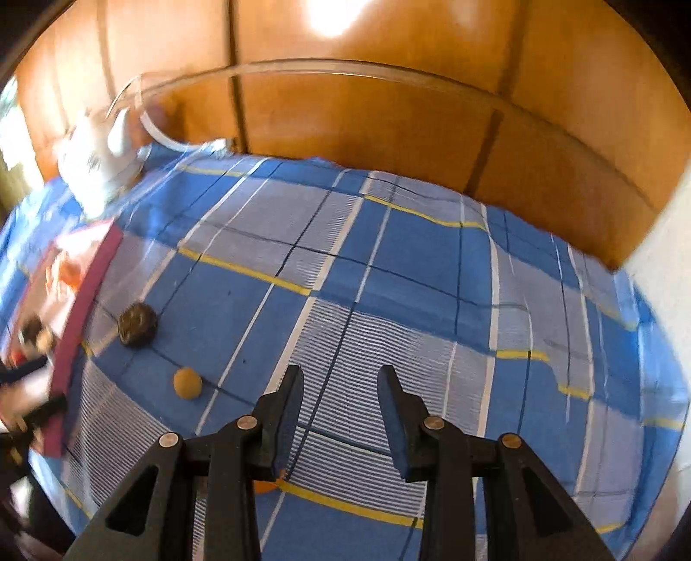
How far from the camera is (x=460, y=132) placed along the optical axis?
0.280 m

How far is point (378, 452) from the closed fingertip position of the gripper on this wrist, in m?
0.084

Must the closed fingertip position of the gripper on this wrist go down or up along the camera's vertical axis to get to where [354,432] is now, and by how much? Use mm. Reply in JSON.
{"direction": "down", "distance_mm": 58}

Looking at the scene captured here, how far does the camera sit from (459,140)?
290 millimetres

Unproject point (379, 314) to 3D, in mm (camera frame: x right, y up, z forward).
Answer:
(35, -11, 229)

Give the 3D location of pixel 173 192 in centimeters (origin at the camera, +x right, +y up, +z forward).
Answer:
(-24.5, 16.0, 31.1)

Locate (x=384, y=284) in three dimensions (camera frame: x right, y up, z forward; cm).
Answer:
(4.2, 1.6, 24.6)

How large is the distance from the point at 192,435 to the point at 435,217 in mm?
342

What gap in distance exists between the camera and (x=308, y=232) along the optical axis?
0.914 feet

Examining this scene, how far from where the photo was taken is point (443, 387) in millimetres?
195

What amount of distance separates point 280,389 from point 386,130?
1.192 feet

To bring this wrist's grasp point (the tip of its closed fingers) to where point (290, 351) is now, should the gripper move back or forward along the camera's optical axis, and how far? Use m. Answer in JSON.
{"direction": "forward", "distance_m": 0.078}

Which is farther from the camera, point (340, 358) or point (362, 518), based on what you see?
point (340, 358)

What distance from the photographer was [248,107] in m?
0.329

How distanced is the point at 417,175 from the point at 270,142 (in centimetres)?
24.7

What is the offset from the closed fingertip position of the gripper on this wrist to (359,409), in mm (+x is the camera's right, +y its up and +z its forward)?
(14, -43, 55)

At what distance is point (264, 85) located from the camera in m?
0.292

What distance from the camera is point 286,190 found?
31.9 centimetres

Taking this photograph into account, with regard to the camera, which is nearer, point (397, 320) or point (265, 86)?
point (397, 320)

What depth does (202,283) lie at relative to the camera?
9.37 inches

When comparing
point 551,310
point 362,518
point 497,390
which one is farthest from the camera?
point 551,310

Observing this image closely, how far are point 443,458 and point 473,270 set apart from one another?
0.240m

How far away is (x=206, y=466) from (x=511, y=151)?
0.436 metres

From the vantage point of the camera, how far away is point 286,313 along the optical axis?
0.225 metres

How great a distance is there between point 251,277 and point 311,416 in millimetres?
139

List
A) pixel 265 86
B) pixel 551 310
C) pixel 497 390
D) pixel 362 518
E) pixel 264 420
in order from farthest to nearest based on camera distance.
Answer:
pixel 265 86, pixel 551 310, pixel 497 390, pixel 362 518, pixel 264 420

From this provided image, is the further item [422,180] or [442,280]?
[422,180]
